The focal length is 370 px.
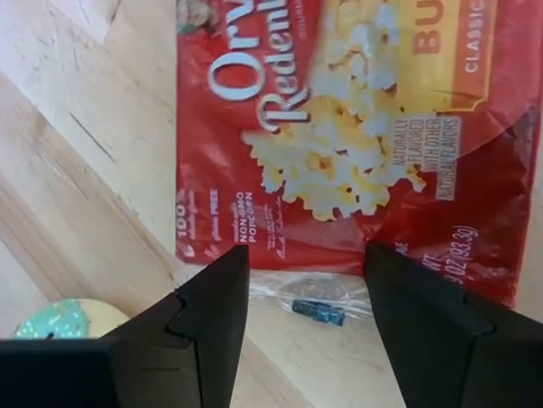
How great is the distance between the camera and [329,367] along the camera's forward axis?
0.118 meters

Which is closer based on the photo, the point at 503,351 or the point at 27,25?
the point at 503,351

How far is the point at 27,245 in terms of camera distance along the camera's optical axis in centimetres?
19.0

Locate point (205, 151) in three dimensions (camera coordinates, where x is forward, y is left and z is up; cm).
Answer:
(11.6, 2.1, 1.6)

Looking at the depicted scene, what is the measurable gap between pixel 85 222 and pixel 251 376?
0.100m

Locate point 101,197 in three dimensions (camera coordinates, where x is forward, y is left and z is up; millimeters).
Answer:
(162, 74, 3)

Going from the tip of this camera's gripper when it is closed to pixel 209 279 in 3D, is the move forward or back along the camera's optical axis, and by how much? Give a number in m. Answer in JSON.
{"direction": "back", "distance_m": 0.027}

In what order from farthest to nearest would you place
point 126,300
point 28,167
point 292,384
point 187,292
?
point 28,167 > point 126,300 > point 292,384 > point 187,292

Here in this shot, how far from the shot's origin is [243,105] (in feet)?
0.358

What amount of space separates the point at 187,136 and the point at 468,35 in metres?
0.082

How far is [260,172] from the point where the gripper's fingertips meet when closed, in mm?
32

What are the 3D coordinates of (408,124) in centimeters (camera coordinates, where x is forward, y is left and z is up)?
(9.2, -3.5, 2.0)

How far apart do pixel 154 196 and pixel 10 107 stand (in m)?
0.105

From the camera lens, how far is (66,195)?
17.3cm

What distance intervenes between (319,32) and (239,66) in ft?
0.082

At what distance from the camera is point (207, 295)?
0.074 metres

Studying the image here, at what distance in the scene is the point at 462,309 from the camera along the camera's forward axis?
67 mm

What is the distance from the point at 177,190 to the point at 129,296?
6.4 cm

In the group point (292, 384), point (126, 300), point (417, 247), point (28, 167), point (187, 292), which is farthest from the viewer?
point (28, 167)

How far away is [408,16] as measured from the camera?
0.291 feet

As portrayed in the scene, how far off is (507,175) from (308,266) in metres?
0.059

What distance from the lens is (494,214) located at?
0.088 meters

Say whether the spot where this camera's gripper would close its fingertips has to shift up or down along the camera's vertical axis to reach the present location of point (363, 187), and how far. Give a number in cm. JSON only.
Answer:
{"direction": "up", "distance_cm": 2.3}

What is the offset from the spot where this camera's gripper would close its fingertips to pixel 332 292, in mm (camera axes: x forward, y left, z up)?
(5, -5, -9)

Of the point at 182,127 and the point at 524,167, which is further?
the point at 182,127

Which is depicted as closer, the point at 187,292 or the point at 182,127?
the point at 187,292

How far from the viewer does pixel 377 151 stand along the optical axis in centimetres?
9.7
